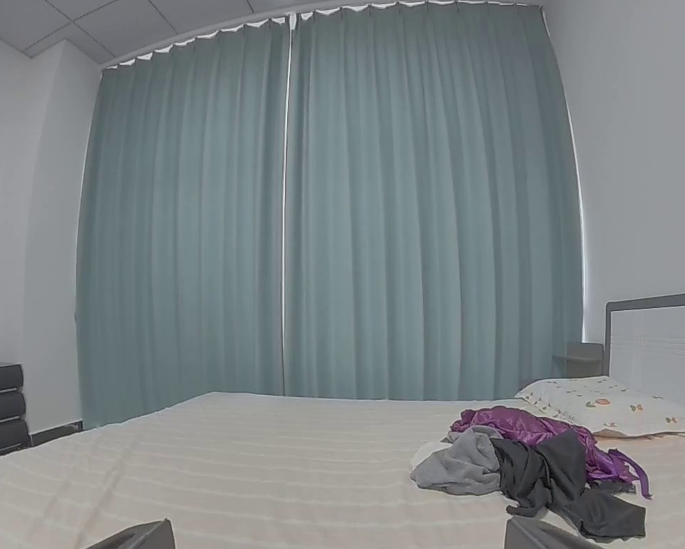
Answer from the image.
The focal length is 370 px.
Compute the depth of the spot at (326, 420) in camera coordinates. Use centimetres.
~121.2 centimetres.
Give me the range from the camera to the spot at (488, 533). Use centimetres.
~46.1 centimetres.
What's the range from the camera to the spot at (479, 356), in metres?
~1.860 metres.
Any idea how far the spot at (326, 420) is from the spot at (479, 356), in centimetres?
~103.0 centimetres.
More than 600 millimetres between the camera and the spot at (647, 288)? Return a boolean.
True
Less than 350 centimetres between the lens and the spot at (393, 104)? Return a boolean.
True
